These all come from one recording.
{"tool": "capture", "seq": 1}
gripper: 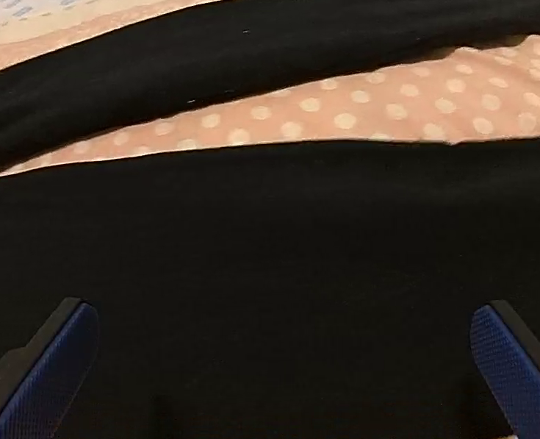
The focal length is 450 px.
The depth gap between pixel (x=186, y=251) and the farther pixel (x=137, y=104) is 51 mm.
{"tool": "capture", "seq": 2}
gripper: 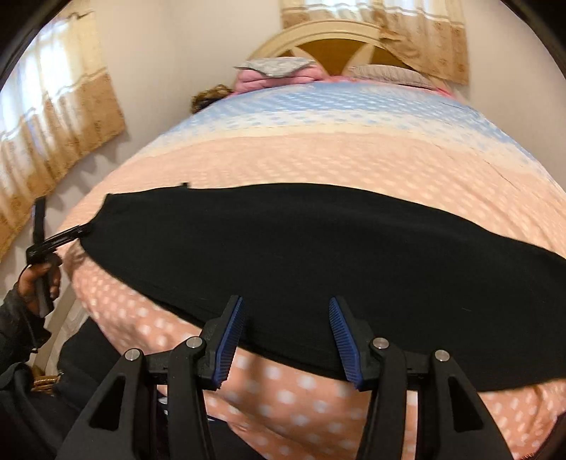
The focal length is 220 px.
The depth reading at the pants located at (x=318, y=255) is 156 mm.
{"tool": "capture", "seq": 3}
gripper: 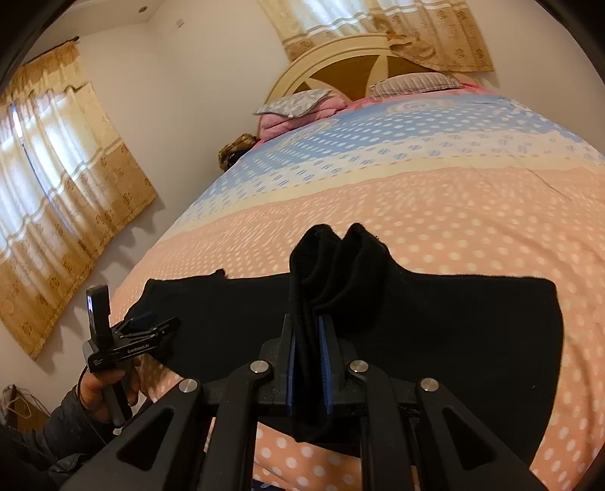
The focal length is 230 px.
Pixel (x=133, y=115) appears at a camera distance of 1218 mm.
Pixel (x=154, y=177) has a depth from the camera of 1481 mm.
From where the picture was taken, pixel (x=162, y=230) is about 1576 mm away.
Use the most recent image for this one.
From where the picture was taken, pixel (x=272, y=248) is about 357 mm away.
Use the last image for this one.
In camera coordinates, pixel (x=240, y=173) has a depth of 931 mm.
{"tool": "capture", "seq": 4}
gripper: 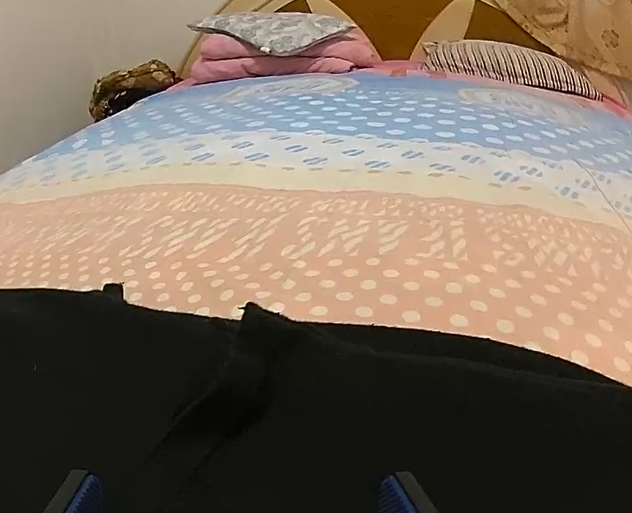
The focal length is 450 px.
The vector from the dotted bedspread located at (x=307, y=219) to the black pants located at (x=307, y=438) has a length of 240 mm.
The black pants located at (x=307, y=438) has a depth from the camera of 156 mm.
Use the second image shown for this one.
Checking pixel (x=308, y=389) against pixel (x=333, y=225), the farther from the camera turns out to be pixel (x=333, y=225).
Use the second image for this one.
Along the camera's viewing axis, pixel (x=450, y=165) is 223 mm out.
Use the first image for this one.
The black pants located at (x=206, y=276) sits 169 mm from the camera.
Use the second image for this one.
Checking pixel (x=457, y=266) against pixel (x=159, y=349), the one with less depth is pixel (x=457, y=266).
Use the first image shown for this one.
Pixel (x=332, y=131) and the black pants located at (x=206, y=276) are 86 mm apart.
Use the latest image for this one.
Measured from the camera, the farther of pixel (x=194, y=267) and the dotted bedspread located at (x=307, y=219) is the dotted bedspread located at (x=307, y=219).
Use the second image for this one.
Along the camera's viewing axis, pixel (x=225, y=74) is 1526 mm out.
